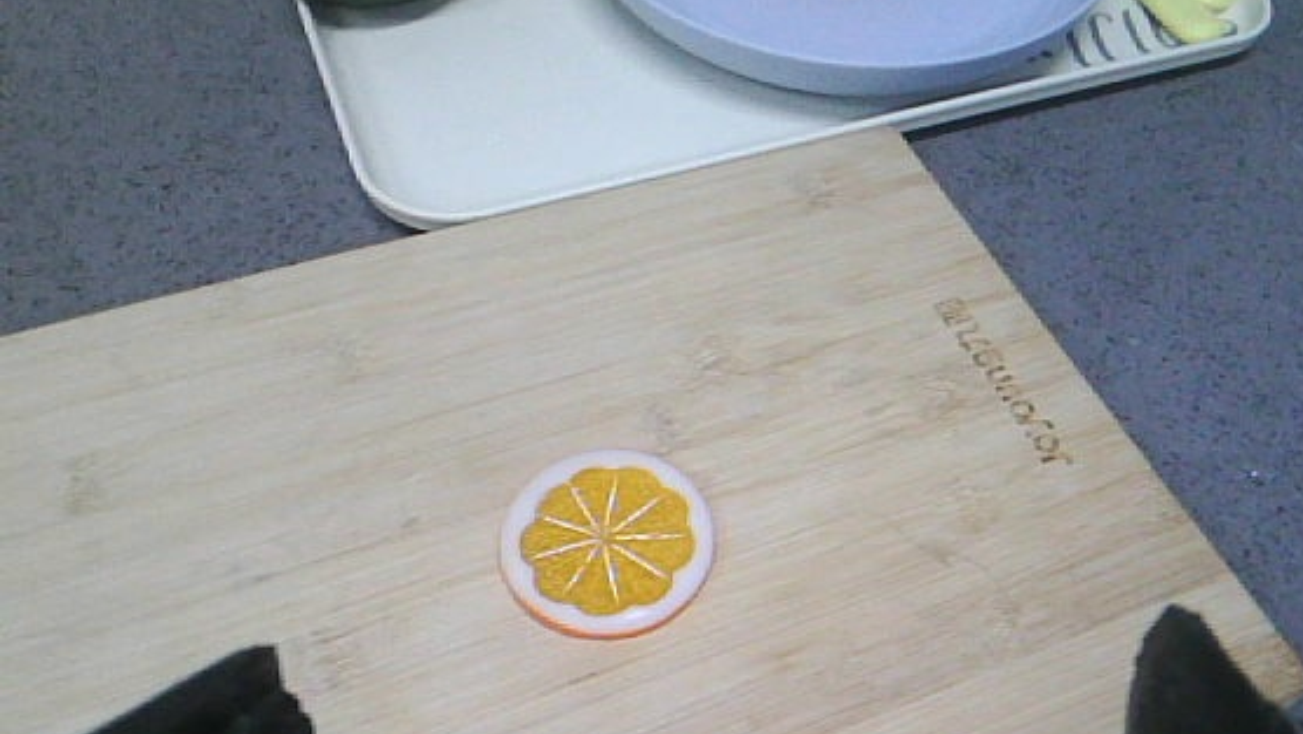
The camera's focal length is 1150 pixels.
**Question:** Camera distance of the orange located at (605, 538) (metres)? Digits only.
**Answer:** 0.309

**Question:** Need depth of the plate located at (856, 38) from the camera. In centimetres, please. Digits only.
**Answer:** 46.9

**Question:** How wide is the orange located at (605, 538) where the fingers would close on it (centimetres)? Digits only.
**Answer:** 5.5

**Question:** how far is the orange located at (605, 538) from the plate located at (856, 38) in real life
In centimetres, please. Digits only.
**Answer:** 26.6

